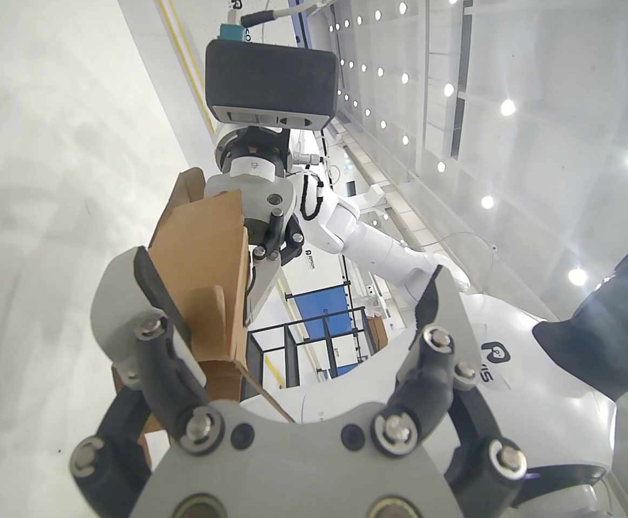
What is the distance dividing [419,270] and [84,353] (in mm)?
572

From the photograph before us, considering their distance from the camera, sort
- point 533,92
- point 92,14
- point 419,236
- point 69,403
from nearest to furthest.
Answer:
point 69,403 < point 92,14 < point 533,92 < point 419,236

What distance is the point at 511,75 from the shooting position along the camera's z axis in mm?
3165

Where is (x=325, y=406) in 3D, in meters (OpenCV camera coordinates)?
(0.022, 0.271, 0.480)

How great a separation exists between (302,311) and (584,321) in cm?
384.9

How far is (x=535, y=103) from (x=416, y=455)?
4417 millimetres

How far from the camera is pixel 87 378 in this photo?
0.243m

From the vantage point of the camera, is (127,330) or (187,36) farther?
(187,36)

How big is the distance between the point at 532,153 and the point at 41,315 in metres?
4.540

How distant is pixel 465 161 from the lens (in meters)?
4.334

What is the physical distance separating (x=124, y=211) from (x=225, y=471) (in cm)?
41.0

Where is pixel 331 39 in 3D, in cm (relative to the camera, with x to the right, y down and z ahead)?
(43.9, -539.3, 610.1)

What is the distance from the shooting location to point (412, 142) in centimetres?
553.7

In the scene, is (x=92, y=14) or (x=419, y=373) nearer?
(x=419, y=373)

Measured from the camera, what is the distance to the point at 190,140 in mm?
2082

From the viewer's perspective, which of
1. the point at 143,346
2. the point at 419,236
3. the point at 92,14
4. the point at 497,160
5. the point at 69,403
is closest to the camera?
the point at 143,346

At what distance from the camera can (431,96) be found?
181.58 inches

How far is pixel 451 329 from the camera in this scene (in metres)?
0.089

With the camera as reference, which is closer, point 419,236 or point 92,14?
point 92,14

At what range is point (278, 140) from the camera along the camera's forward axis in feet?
0.732

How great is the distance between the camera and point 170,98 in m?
1.862

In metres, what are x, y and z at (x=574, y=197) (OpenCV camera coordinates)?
(3.042, -0.716, 2.959)

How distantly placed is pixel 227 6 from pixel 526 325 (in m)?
3.102
